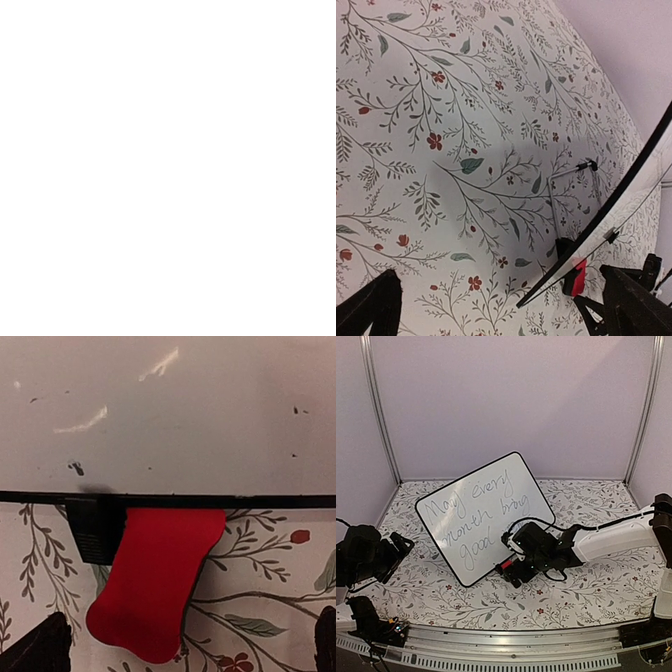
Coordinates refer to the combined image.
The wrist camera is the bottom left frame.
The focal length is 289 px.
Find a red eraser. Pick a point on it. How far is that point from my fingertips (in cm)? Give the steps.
Where the fingertips would meet: at (193, 629), depth ≈ 9.3 cm
Red eraser: at (155, 580), depth ≈ 10.0 cm
Forward = object depth − fingertip depth = 10.0 − 9.3 = 0.7 cm
Right of the fingertips ≈ -1.4 cm
Down from the fingertips ≈ -1.6 cm
Distance = √(forward² + right² + down²) = √(0.7² + (-1.4)² + (-1.6)²) = 2.2 cm
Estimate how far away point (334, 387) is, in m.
0.075
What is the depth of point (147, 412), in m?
0.084
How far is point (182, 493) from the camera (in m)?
0.100
